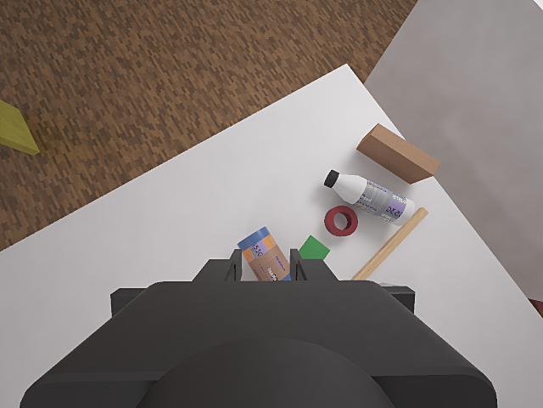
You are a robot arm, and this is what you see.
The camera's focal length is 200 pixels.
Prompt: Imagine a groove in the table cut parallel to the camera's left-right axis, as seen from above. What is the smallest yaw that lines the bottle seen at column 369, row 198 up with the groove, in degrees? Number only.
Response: 26

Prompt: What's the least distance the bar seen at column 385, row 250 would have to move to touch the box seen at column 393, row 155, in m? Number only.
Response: 0.05

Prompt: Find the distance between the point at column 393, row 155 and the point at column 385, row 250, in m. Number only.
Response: 0.16

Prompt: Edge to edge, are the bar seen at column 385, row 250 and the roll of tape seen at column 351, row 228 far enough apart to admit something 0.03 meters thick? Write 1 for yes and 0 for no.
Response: 1

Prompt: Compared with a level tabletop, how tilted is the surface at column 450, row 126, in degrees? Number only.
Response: 90

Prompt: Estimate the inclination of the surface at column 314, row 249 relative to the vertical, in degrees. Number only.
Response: 90

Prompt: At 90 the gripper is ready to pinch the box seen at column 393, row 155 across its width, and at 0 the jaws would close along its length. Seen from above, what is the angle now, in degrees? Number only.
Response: 35

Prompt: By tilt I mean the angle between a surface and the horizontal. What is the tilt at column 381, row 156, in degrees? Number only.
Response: 90

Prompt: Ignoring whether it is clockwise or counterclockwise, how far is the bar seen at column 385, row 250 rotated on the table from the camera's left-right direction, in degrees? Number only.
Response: 42

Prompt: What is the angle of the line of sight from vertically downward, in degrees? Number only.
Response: 10

